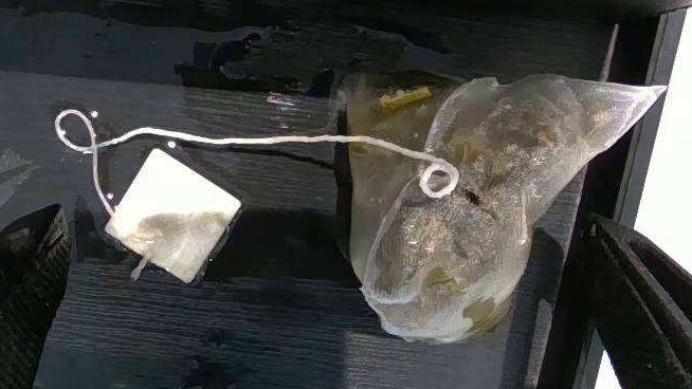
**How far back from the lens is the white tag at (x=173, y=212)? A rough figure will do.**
~14 cm

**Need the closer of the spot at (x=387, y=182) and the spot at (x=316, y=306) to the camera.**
The spot at (x=387, y=182)

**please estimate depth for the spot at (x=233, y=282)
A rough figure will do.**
~15 cm

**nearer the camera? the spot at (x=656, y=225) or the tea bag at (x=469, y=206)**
The tea bag at (x=469, y=206)

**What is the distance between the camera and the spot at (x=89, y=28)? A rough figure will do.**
~13 cm

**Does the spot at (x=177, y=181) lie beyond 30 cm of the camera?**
No

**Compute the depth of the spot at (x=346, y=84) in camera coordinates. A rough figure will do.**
~14 cm

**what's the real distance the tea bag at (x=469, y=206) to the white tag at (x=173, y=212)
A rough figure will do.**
~6 cm

